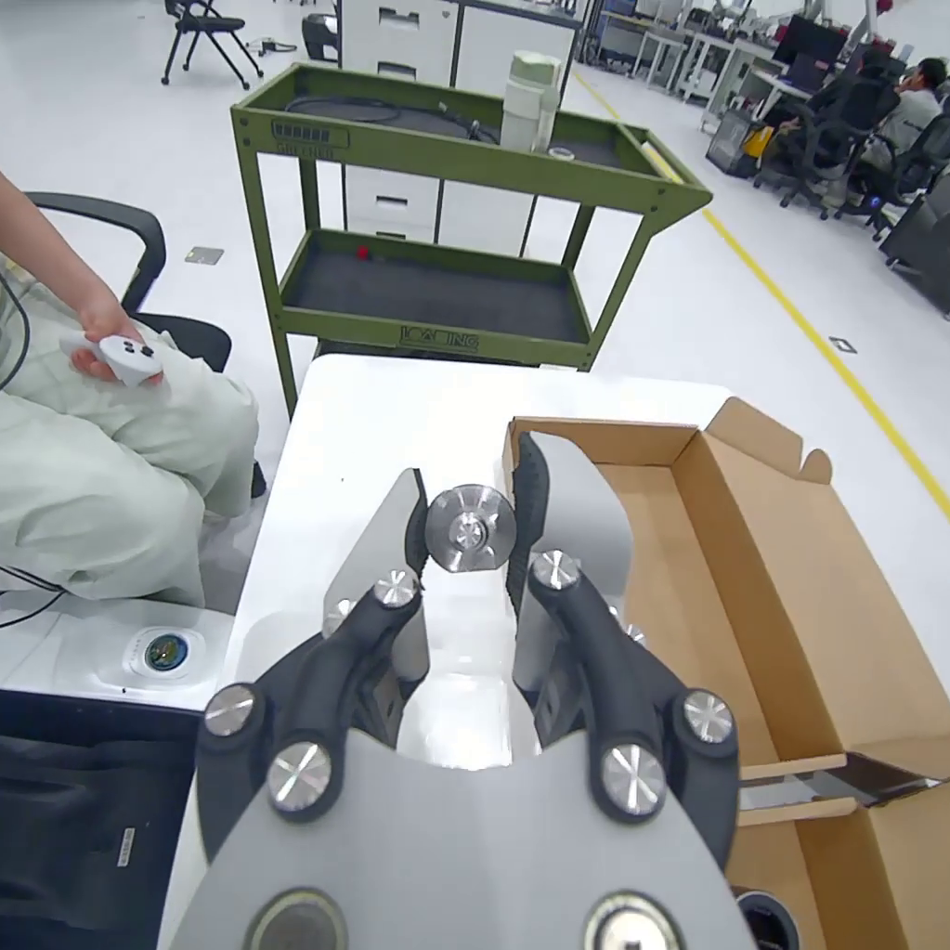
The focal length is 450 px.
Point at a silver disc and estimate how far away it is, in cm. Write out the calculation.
Position in the image: (471, 537)
Edge pixels: (424, 531), (514, 525)
Span in pixels = √((514 − 424)² + (531 − 525)²) = 90 px
True span ≈ 2.2 cm
Distance = focal length × true span / span in pixels = 450 × 2.2 / 90 = 11.0 cm
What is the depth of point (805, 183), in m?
3.334
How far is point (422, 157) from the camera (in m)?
0.644
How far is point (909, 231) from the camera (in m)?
2.794
